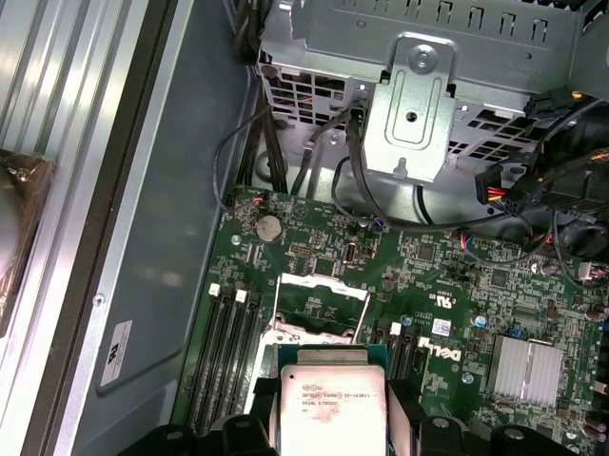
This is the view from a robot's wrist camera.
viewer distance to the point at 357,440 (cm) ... 14.1
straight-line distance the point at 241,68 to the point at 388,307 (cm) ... 20.9
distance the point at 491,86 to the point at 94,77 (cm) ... 32.6
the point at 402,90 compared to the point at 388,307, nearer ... point at 402,90
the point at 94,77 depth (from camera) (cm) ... 33.6
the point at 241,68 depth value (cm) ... 27.4
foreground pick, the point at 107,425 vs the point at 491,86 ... point at 107,425
